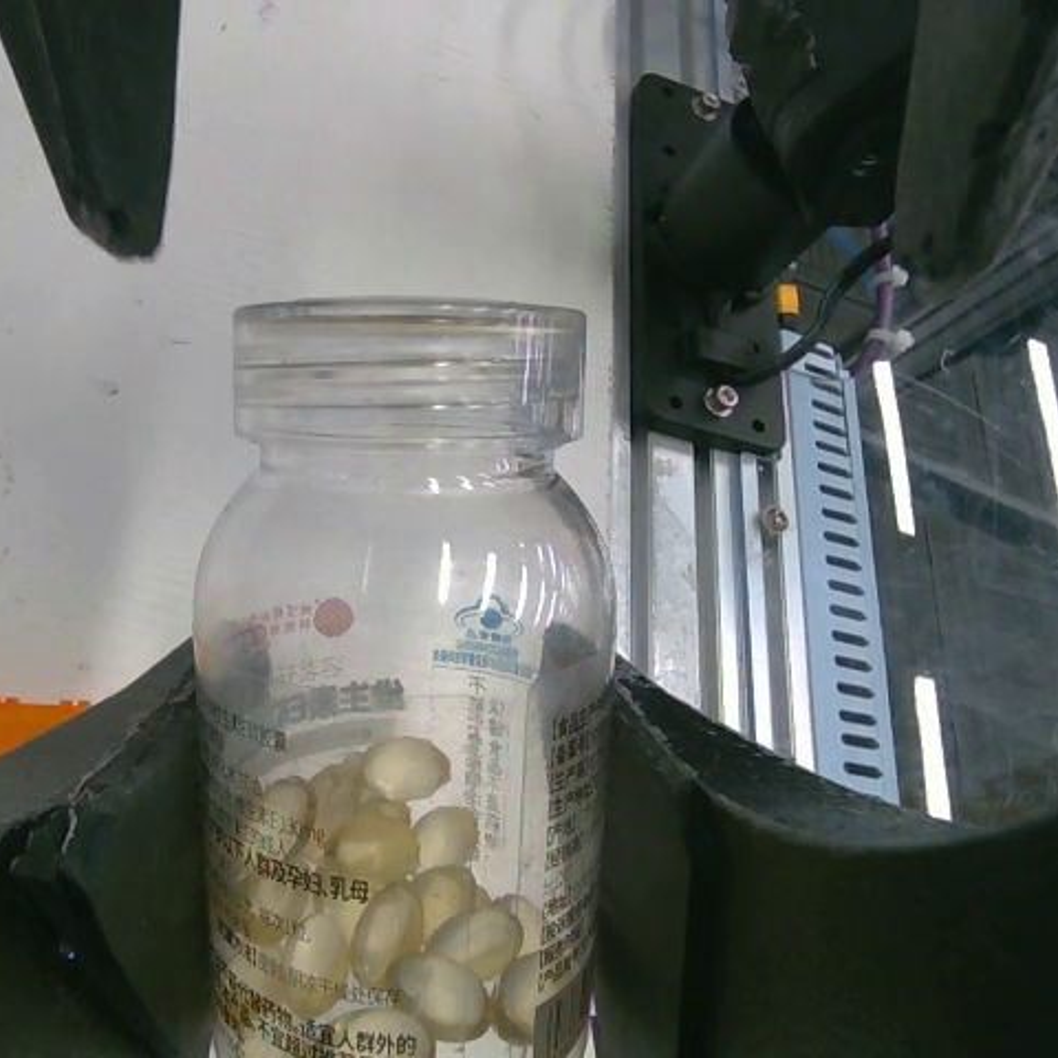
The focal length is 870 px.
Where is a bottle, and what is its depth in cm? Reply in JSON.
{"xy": [406, 600], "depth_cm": 8.6}
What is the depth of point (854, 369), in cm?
40.4
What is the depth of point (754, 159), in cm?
32.1
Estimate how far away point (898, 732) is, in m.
0.337
